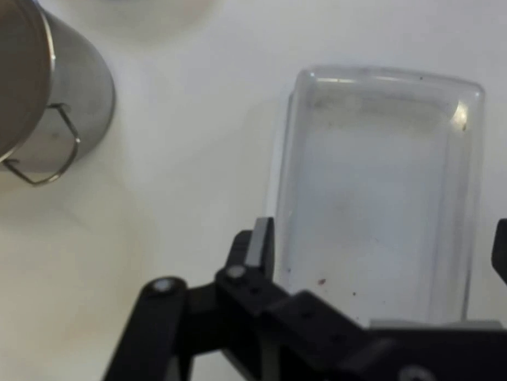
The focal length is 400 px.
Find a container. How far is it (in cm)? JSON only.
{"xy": [375, 177], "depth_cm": 23.0}
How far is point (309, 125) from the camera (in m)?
0.231
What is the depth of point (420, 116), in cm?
23.1
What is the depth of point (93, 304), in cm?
23.4
